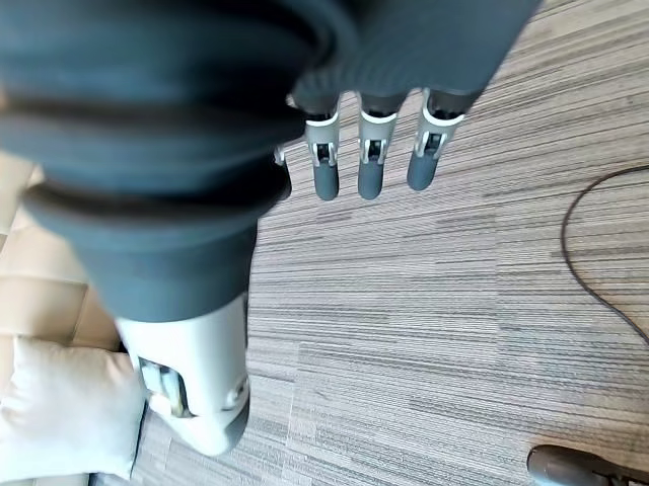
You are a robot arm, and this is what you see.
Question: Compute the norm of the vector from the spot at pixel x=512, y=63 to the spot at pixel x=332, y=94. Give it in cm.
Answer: 79.9

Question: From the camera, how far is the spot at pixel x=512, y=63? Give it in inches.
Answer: 26.1

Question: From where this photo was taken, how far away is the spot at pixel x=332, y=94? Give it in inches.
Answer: 3.4

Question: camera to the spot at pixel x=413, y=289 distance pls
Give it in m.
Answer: 0.670

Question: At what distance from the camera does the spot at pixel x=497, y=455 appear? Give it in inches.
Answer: 20.6

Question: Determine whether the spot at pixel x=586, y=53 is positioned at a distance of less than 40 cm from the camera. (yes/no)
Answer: No

